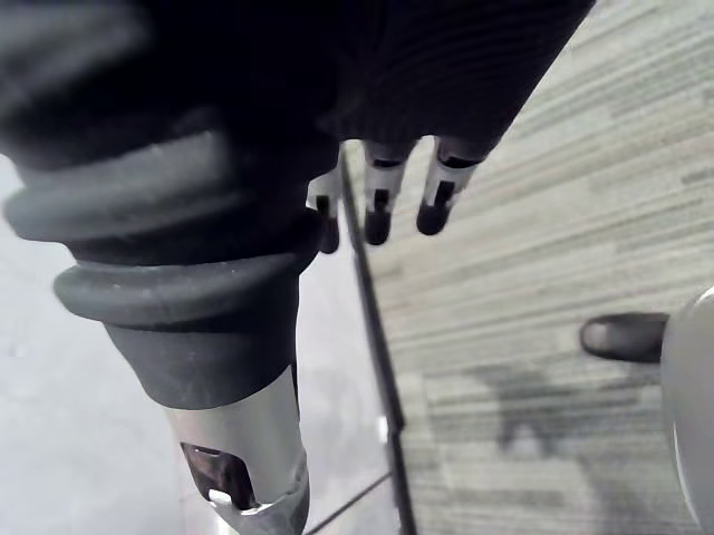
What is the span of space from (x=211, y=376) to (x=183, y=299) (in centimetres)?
2.0

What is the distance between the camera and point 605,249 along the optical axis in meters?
0.527

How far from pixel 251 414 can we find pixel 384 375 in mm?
633

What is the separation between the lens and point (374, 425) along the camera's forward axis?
2.039ft

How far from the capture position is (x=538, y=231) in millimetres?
578

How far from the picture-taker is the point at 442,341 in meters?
0.650

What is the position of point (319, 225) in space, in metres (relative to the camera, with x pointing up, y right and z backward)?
(0.012, -0.006, -0.071)

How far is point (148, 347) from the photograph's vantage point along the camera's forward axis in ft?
0.215

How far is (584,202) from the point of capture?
21.51 inches

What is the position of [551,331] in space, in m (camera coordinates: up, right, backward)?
(-0.079, 0.330, -0.555)

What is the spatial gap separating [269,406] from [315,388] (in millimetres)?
455

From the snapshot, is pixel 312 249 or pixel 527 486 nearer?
pixel 312 249

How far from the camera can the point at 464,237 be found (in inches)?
25.34

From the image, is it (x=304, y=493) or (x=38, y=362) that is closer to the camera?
(x=304, y=493)

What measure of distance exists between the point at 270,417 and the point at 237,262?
0.138ft

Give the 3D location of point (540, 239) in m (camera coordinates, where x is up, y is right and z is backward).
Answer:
(0.074, 0.323, -0.575)

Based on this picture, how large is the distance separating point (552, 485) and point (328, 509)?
353 millimetres

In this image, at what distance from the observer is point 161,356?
0.218 feet

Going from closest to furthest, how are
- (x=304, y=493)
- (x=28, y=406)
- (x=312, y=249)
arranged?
1. (x=312, y=249)
2. (x=304, y=493)
3. (x=28, y=406)

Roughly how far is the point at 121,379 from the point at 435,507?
1.930ft

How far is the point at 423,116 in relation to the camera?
2.63 inches

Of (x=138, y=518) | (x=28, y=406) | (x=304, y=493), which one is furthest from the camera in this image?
(x=138, y=518)

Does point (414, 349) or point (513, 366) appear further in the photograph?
point (414, 349)
